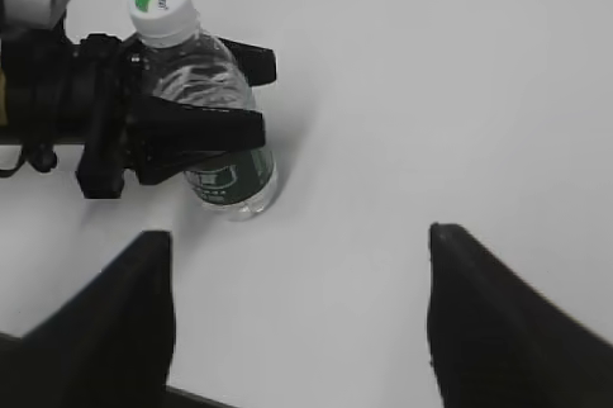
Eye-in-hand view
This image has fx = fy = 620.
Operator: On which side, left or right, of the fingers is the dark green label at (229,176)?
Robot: Left, I think.
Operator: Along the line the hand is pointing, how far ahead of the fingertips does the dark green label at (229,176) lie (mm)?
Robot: The dark green label at (229,176) is 235 millimetres ahead.
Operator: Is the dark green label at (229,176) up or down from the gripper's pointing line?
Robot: In the gripper frame, pointing straight at the dark green label at (229,176) requires the gripper to move down.
